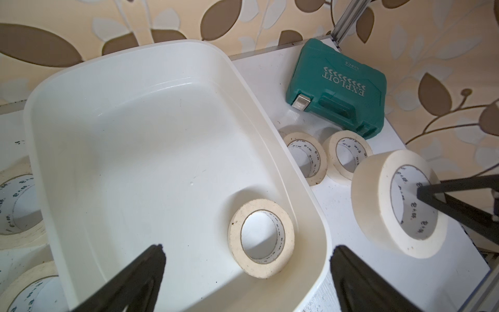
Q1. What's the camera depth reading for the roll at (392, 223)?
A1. Depth: 182 mm.

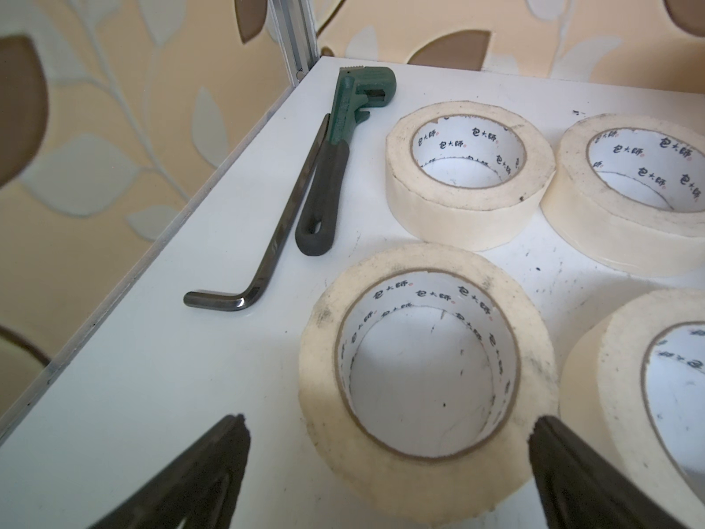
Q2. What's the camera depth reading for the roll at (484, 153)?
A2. Depth: 246 mm.

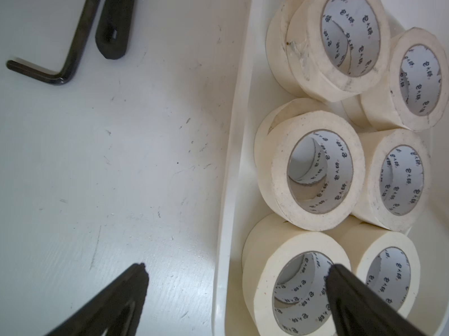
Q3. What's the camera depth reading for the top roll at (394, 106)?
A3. Depth: 202 mm.

